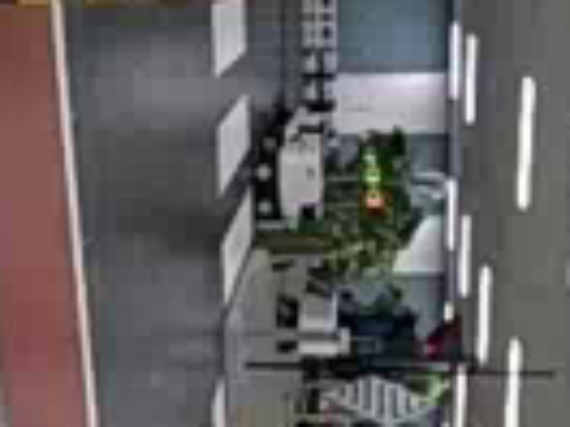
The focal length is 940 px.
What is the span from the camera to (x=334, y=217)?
9840 mm

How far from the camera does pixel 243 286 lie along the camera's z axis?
852.8 centimetres

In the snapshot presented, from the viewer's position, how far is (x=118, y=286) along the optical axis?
4327 mm

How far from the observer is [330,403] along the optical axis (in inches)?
472.34

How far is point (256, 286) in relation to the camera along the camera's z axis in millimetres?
9304

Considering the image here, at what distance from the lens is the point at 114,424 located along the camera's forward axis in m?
4.17

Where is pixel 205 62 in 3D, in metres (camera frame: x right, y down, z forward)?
(-0.587, -1.083, 6.714)

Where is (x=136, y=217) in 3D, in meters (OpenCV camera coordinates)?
(-0.756, 0.024, 4.658)

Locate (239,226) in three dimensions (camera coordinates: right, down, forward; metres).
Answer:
(-0.424, 0.120, 8.386)

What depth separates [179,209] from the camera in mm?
5747

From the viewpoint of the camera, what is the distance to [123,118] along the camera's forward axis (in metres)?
4.41

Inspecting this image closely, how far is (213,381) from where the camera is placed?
685.8 centimetres
